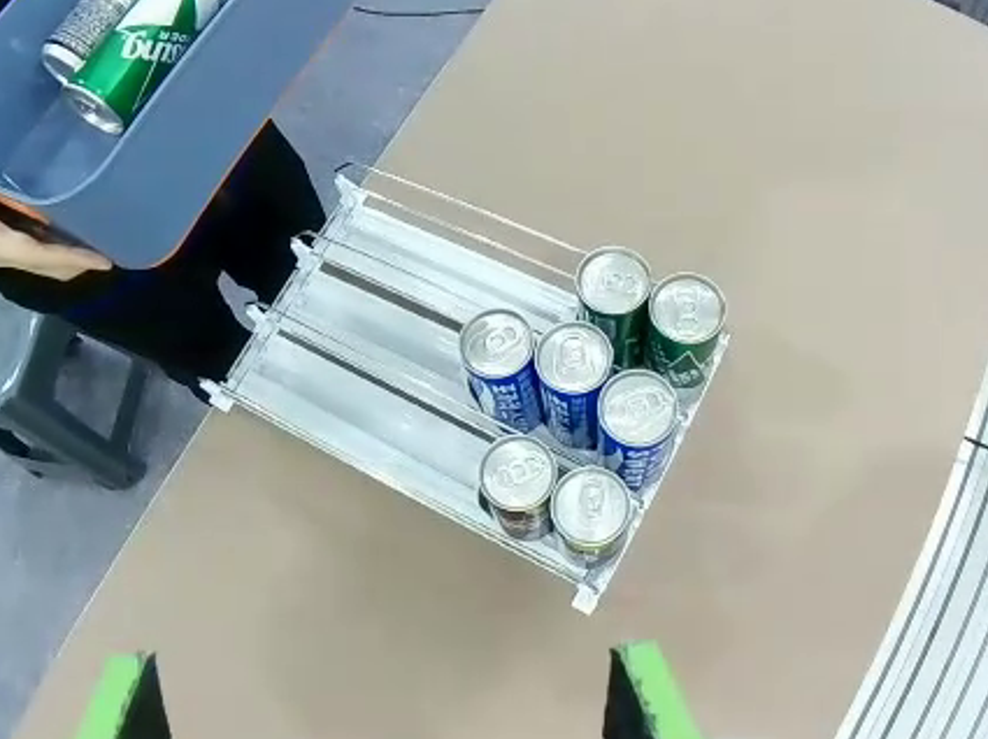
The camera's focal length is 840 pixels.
Input: Determine the physical width of the blue-and-white can at (640, 403). Use cm.
Output: I'd say 4.8 centimetres.
Input: How far is the blue drink can at (494, 338) from the blue bin at (129, 194) (cm)?
Output: Straight line: 25.4 centimetres.
Input: In three-dimensional space, how far apart are the blue-and-white can at (640, 403) and the green can at (122, 73) (cm)?
Output: roughly 39.1 centimetres
Input: The blue drink can at (494, 338) or the blue bin, which one's closer?
Output: the blue bin
